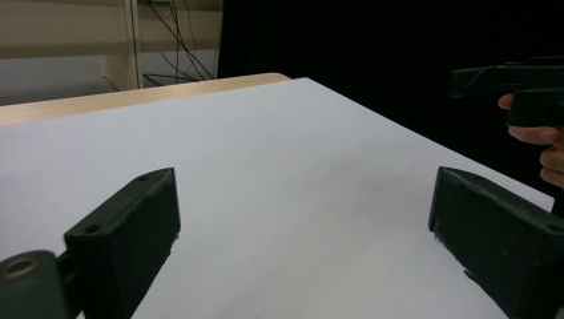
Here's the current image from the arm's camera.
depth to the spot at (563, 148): 240 mm
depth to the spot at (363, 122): 546 mm
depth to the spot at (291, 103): 558 mm
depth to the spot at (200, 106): 472 mm
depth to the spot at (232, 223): 284 mm
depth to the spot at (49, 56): 1333 mm
